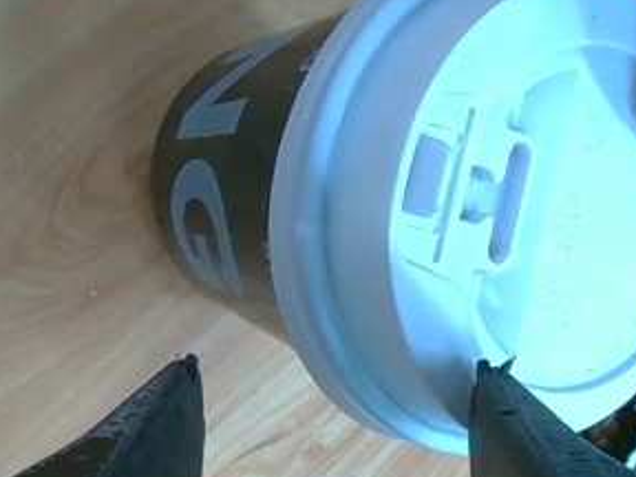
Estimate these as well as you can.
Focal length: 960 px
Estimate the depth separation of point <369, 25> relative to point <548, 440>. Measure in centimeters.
3.7
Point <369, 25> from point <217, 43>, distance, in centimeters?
9.7
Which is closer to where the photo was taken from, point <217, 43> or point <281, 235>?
point <281, 235>
